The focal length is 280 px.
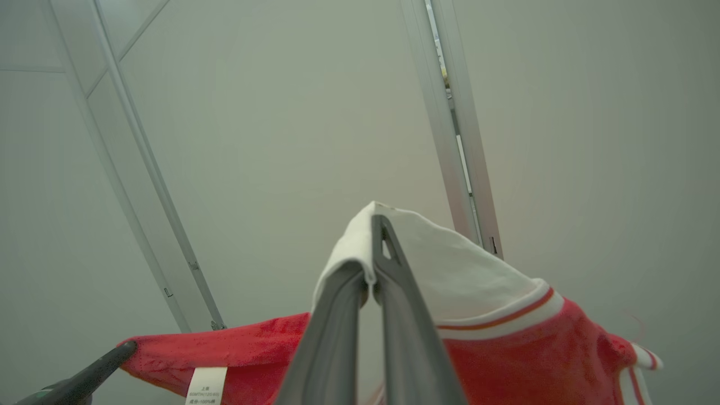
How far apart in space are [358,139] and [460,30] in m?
0.24

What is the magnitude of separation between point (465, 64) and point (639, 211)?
0.32 metres

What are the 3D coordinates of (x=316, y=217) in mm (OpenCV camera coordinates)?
(-93, 36, 616)

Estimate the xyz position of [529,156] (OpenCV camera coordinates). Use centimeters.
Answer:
(26.2, -6.9, 42.5)

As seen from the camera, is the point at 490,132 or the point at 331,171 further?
the point at 331,171

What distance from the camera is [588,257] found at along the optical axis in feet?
1.35

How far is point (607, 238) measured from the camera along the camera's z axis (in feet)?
1.30

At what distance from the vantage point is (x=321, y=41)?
50.9 centimetres

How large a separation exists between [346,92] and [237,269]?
566 millimetres

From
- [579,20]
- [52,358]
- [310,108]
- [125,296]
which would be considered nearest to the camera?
[579,20]

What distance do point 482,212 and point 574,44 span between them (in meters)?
0.27

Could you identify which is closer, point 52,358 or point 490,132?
point 490,132

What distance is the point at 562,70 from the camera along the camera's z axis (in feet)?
1.26

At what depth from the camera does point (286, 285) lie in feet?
2.31

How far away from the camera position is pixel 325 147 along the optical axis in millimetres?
563

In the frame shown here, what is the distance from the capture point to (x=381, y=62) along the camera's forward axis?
1.565ft

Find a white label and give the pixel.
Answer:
(205, 385)

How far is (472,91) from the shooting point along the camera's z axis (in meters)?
0.44
